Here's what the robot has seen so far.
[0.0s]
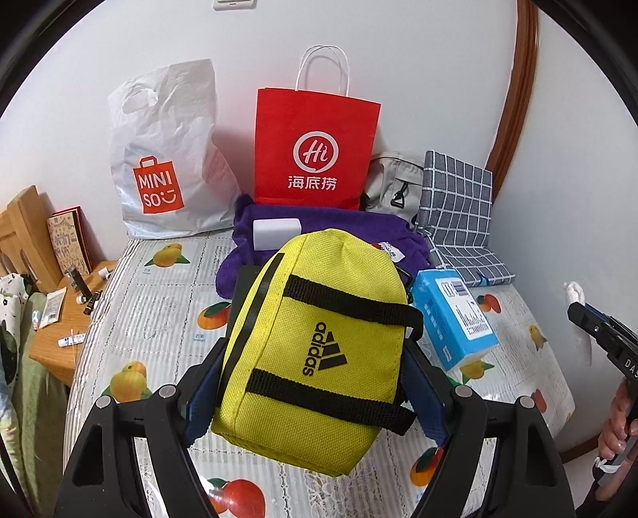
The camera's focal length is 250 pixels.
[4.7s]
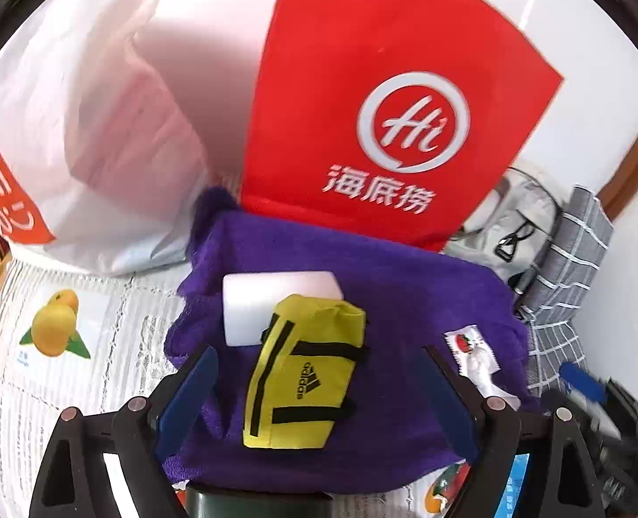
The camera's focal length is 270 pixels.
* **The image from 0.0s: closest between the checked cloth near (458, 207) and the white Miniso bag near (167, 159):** the white Miniso bag
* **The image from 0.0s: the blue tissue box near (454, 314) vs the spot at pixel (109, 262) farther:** the spot at pixel (109, 262)
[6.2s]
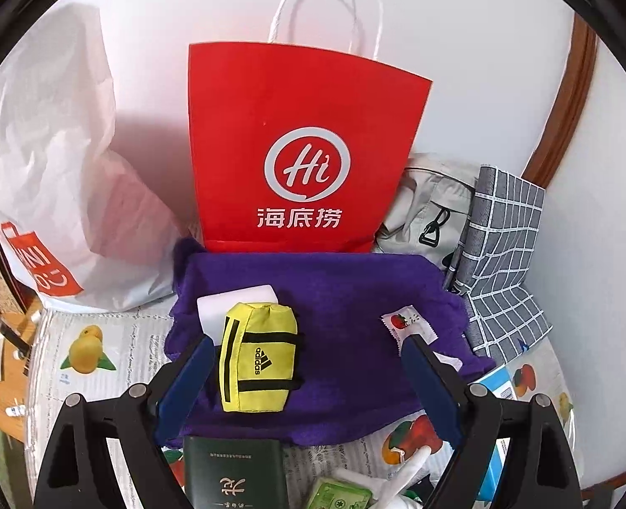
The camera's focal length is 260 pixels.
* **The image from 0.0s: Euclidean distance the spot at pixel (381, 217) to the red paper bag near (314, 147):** 218 mm
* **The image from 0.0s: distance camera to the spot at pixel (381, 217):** 526 mm
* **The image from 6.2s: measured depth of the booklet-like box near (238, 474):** 129 mm
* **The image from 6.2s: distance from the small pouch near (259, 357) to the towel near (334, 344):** 96 mm
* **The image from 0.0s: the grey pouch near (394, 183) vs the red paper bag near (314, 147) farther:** the grey pouch
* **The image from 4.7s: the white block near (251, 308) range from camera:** 163 mm
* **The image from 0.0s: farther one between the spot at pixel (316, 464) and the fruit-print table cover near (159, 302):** the fruit-print table cover near (159, 302)
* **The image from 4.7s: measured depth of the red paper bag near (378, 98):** 155 mm
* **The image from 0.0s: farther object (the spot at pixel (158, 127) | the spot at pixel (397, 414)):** the spot at pixel (158, 127)
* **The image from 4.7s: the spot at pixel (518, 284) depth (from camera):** 298 mm
